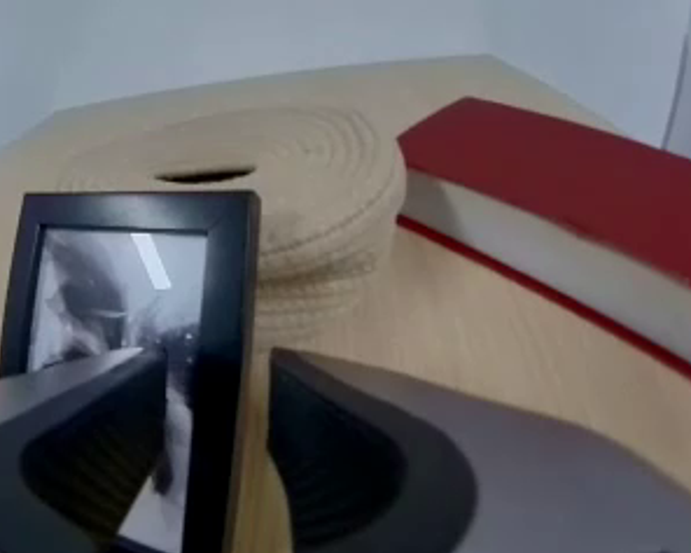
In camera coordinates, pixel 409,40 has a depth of 630mm.
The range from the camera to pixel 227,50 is 583mm.
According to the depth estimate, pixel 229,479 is 117mm from the camera.
